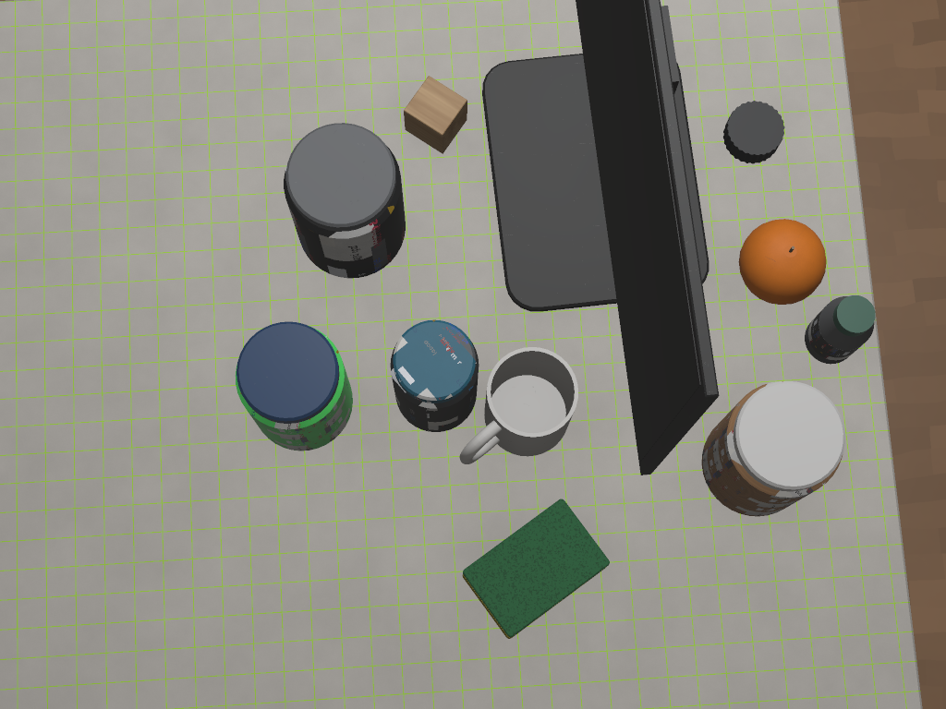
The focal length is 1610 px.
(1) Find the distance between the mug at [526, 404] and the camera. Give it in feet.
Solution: 4.3
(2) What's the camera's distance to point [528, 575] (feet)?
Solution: 4.1
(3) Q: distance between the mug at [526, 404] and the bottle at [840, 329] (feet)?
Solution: 0.8
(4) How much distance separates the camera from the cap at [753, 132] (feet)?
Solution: 4.4
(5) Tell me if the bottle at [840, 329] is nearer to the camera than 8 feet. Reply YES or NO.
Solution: YES
